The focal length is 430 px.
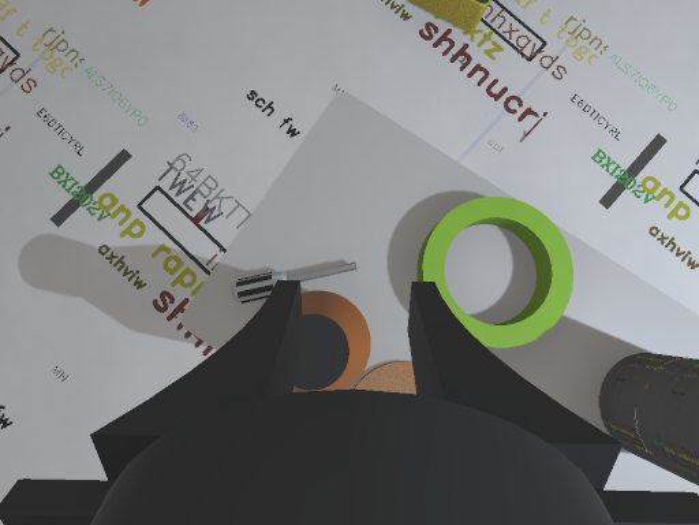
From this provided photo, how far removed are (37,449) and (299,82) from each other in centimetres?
33.1

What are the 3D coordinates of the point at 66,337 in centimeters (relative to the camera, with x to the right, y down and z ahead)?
(-20.7, 5.4, 31.2)

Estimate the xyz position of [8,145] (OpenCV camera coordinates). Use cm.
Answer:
(-26.2, -9.0, 32.8)

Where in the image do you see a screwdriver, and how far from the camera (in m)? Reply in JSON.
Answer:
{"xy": [265, 282], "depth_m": 0.303}

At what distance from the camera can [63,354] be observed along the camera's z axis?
311mm

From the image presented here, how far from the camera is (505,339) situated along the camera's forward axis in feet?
0.963

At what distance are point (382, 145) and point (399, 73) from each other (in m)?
0.062

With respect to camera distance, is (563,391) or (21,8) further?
(21,8)

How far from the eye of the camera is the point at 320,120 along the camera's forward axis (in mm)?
334

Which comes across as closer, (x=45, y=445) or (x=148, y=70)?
(x=45, y=445)

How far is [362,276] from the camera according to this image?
321mm

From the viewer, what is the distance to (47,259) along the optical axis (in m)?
0.319

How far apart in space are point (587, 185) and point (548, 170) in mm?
33

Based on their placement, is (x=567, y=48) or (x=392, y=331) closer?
(x=392, y=331)

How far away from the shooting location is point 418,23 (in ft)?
1.135

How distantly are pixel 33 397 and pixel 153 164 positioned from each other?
0.621 ft

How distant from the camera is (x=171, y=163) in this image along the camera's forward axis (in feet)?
1.079

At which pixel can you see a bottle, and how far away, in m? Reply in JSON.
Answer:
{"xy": [331, 343], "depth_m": 0.171}

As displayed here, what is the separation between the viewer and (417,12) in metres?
0.347
